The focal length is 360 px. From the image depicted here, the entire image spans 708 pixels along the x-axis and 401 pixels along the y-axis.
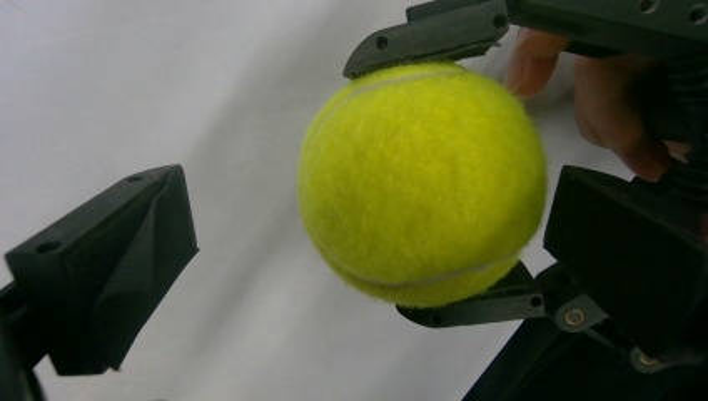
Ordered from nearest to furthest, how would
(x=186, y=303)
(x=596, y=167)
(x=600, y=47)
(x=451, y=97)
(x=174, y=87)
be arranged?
1. (x=451, y=97)
2. (x=600, y=47)
3. (x=174, y=87)
4. (x=186, y=303)
5. (x=596, y=167)

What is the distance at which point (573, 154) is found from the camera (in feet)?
0.642

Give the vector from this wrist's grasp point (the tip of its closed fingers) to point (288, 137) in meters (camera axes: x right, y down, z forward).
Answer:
(-0.035, -0.024, 0.057)

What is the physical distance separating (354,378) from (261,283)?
0.078 meters

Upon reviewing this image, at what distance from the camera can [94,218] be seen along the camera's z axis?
0.241 feet

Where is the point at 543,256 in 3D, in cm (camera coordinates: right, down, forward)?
(10.7, 3.2, 20.5)

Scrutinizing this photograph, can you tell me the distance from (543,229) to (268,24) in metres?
0.173

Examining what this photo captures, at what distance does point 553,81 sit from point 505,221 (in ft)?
0.475

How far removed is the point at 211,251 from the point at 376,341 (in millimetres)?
100

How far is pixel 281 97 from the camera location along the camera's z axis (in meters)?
0.160

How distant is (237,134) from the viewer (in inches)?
6.29

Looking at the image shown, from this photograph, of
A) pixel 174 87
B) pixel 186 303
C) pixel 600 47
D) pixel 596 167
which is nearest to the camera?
pixel 600 47

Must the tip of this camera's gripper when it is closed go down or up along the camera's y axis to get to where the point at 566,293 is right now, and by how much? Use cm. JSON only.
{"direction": "down", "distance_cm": 3.2}

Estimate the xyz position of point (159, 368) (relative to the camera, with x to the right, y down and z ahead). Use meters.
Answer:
(-0.096, 0.082, 0.176)

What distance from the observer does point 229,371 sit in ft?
0.605

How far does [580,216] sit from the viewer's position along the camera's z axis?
95mm

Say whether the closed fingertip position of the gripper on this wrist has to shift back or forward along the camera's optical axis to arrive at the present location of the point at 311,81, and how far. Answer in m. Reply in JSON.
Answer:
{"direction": "forward", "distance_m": 0.053}

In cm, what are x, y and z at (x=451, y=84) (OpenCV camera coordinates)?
(1.7, -2.1, 6.4)

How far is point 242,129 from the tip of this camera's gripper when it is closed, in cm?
8.0

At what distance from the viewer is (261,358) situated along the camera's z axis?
0.186 m

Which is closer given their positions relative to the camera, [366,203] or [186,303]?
[366,203]

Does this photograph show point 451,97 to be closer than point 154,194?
Yes

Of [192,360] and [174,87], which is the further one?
[192,360]

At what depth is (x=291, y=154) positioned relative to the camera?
0.546ft

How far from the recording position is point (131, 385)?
0.175m

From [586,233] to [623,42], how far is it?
4.6 centimetres

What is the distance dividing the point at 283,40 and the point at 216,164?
6.1 cm
